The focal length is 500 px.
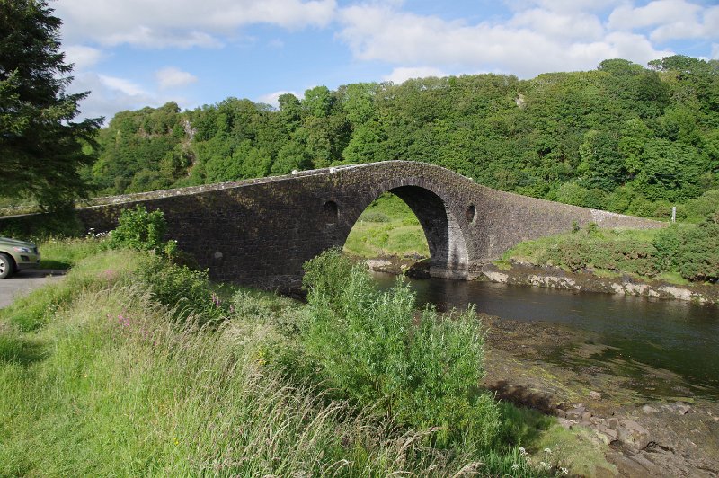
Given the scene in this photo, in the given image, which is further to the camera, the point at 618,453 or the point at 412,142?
the point at 412,142

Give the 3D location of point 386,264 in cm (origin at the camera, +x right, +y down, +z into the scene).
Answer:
(187, 181, 3544)

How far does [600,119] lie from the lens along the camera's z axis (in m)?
48.5

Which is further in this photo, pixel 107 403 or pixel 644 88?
pixel 644 88

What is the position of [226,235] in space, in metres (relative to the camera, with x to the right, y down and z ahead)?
(-4.81, -0.11, 18.25)

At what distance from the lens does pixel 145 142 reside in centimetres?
6469

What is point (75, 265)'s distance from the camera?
11.2 m

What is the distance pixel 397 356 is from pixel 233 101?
2491 inches

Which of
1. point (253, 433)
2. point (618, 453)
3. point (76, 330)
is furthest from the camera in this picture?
point (618, 453)

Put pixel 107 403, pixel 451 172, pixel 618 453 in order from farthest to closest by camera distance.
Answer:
pixel 451 172 > pixel 618 453 > pixel 107 403

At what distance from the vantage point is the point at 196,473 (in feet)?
12.0

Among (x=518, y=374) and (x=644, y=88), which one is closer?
(x=518, y=374)

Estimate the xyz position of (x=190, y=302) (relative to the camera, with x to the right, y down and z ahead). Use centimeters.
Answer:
(-315, 119, 941)

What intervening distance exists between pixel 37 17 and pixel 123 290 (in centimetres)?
933

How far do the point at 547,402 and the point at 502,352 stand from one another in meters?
4.14

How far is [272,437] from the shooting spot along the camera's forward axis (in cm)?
397

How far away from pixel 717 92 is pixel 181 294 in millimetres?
54319

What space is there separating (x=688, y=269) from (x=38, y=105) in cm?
2993

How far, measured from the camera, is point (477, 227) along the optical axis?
33.1 m

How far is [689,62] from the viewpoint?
60719 mm

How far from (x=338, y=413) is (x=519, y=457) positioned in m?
2.97

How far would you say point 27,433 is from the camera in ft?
14.6

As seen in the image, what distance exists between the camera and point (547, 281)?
98.4 ft
